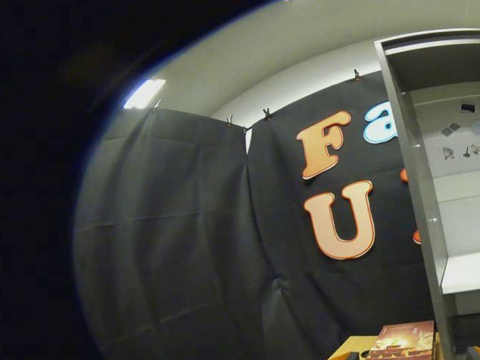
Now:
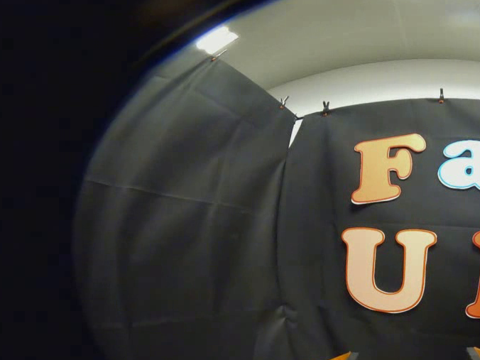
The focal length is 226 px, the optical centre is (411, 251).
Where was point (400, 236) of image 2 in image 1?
[344, 192]
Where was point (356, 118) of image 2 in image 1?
[293, 114]
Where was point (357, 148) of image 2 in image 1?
[298, 136]
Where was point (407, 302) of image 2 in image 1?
[366, 243]
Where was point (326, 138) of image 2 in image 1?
[273, 137]
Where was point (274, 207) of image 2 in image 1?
[249, 202]
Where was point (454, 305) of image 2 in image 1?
[404, 235]
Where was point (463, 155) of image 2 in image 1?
[381, 115]
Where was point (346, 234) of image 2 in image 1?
[306, 204]
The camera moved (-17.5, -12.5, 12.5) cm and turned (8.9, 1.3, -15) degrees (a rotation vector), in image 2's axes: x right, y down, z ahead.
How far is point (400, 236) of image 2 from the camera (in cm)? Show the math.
Match in image 1: (344, 192)
Lens distortion: too large to triangulate
Depth by eye ≈ 69.0 cm
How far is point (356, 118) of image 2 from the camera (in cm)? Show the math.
Match in image 1: (293, 114)
Lens distortion: too large to triangulate
Depth by eye ≈ 82.8 cm
